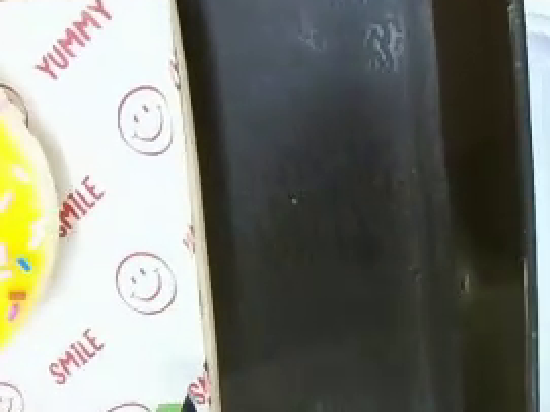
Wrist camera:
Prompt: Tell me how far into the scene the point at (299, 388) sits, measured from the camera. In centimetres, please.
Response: 22.9 centimetres

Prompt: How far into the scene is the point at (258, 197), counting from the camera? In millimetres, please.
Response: 216 millimetres

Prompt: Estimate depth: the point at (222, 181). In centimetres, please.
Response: 21.5 centimetres

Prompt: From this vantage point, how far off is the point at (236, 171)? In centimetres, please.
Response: 21.4 centimetres

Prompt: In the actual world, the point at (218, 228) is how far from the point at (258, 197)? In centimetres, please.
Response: 1.6 centimetres

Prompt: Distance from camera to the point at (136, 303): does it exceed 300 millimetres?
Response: Nope

